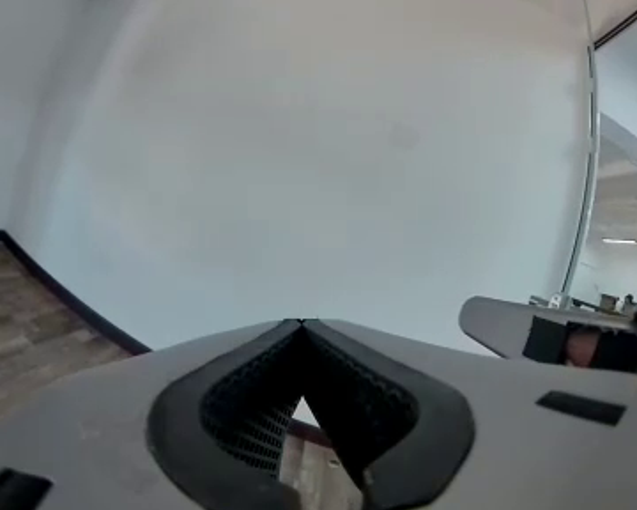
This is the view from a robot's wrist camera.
Of the surface at (107, 36) and the surface at (491, 7), is the latter farther from the camera?
A. Yes
B. No
-> B. No
What's the distance to the surface at (388, 87) from the camera position?
A. 160.4 centimetres
B. 96.0 centimetres
C. 34.4 centimetres
D. 57.5 centimetres
-> B. 96.0 centimetres
Taking depth into account, what's the distance between the surface at (395, 89) and the surface at (491, 7)?
A. 46.6 centimetres
B. 120.8 centimetres
C. 194.6 centimetres
D. 75.0 centimetres
-> D. 75.0 centimetres
